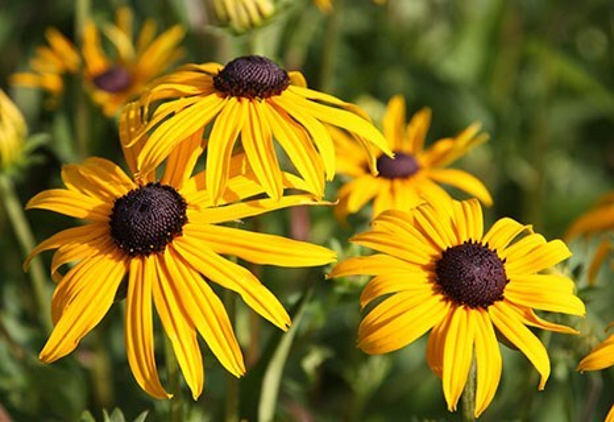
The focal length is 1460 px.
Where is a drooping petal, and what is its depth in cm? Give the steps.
Position in the image: (260, 247)
Edges: (185, 232), (334, 260)
Span in pixels = √((334 - 185)² + (260 - 232)²) = 152 px
Physical span ≈ 3.2 cm
Depth = focal length · physical span / span in pixels = 1460 · 3.2 / 152 = 30.7 cm
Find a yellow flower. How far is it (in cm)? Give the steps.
Position in the image: (162, 259)
Edges: (38, 245), (334, 259)
Span in pixels = √((334 - 38)² + (259 - 245)²) = 296 px
Physical span ≈ 6.3 cm
Depth = focal length · physical span / span in pixels = 1460 · 6.3 / 296 = 31.1 cm
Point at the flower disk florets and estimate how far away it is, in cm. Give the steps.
Position in the image: (148, 219)
Edges: (113, 240), (182, 197)
Span in pixels = √((182 - 113)² + (240 - 197)²) = 81 px
Physical span ≈ 1.7 cm
Depth = focal length · physical span / span in pixels = 1460 · 1.7 / 81 = 30.6 cm
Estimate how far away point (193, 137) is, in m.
0.331
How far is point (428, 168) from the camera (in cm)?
39.9
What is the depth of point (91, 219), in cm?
32.6
